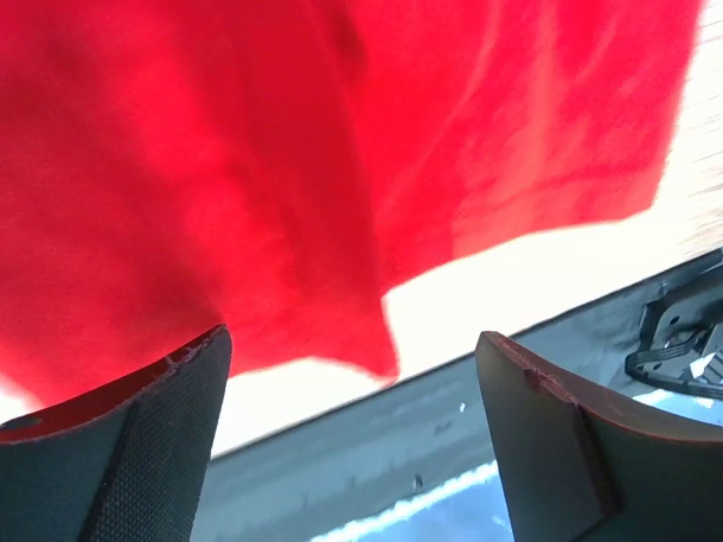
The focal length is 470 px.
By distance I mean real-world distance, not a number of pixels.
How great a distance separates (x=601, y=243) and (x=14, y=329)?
0.220 metres

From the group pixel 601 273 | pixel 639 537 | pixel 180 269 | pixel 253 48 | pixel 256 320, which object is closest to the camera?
pixel 639 537

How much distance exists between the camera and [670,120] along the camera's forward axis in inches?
6.73

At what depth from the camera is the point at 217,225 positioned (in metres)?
0.139

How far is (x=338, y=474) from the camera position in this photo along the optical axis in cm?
24.2

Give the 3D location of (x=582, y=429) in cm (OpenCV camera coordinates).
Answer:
(3.8, 2.7, 7.8)

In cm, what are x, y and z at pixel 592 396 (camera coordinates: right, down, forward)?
(4.3, 2.4, 8.6)

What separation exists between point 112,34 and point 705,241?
26.0cm

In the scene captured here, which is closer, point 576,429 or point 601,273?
point 576,429

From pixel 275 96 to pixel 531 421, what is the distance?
10.1 centimetres

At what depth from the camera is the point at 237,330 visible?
165 mm

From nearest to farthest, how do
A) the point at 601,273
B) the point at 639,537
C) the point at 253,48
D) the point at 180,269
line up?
the point at 639,537 < the point at 253,48 < the point at 180,269 < the point at 601,273

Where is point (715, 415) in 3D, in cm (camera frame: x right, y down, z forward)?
(25.3, 10.3, 32.4)

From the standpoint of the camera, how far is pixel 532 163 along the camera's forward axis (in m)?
0.162

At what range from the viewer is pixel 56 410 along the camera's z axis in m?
0.080

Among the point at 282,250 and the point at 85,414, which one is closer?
the point at 85,414

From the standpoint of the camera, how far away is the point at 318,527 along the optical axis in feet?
0.875

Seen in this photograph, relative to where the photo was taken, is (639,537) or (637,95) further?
(637,95)

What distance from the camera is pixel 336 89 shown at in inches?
4.97

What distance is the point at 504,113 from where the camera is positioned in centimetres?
14.7

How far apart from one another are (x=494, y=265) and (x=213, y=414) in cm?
12.0

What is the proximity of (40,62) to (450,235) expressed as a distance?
128 mm

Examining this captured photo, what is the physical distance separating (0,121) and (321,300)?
103mm
